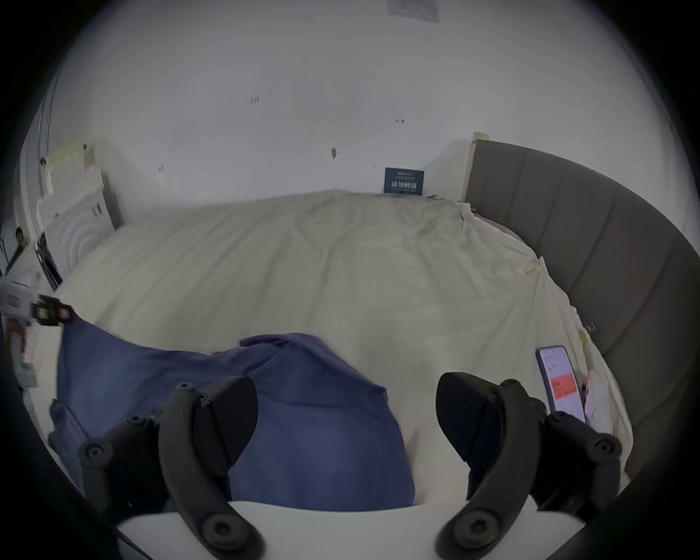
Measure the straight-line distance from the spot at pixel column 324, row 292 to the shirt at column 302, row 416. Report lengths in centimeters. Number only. 19.8
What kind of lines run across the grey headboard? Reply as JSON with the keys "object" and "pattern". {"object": "headboard", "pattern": "vertical seams dividing it into panels"}
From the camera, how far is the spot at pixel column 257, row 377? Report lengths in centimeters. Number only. 20.4
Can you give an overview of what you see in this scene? A bed covered with a pale sheet sits against a white wall, with a grey padded headboard on the right. A piece of dark blue fabric lies on the near left part of the bed, and a phone with its screen lit is on the right. Another gripper-like device is holding or touching the fabric at the far left.
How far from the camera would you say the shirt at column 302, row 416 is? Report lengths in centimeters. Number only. 17.8
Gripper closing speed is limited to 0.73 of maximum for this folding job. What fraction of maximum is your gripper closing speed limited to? 0.73 of maximum
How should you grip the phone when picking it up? Gently, by its side edges
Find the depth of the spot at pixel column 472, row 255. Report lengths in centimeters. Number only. 42.2
